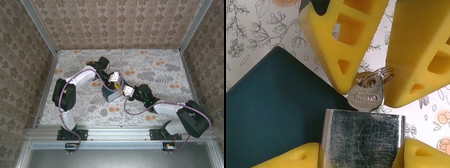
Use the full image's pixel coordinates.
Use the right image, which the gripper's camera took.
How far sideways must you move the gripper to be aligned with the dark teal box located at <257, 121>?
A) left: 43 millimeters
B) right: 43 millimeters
A
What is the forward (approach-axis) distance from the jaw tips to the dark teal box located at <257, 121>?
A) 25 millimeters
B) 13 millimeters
B
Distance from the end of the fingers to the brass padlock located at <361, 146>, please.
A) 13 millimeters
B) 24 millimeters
A
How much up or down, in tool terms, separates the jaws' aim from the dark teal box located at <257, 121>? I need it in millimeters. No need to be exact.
Up: 5 millimeters.
